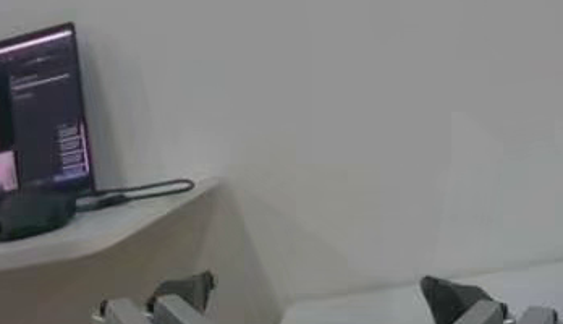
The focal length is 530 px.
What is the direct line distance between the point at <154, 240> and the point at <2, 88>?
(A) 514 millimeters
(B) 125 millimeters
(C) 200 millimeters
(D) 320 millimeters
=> (D)
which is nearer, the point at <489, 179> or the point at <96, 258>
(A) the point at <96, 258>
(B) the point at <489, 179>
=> (B)
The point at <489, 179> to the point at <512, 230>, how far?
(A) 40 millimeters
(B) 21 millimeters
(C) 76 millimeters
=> (C)
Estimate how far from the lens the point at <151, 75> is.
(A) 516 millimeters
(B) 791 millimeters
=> (B)
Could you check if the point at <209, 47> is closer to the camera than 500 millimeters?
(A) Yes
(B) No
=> (B)
